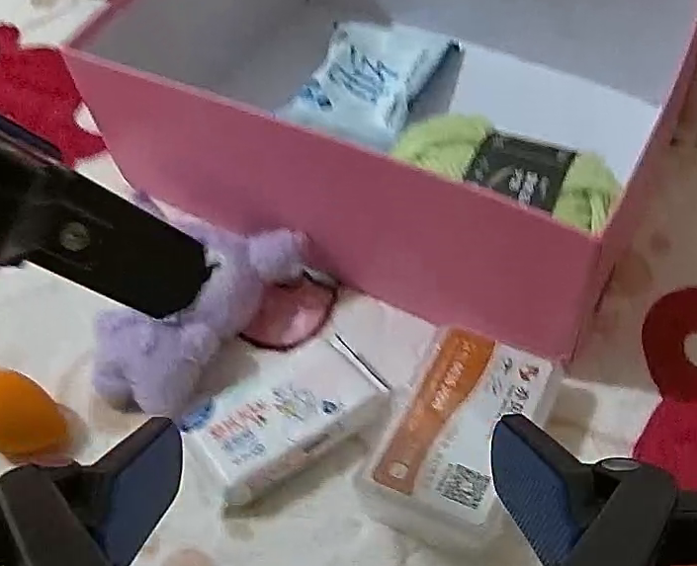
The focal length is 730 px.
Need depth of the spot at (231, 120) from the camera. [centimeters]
31.6
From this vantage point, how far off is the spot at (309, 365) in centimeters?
32.4
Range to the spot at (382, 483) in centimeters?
27.2
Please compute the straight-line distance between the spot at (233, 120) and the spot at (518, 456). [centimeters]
23.5
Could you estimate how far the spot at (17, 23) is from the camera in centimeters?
56.0
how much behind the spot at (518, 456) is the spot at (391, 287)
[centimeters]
23.3
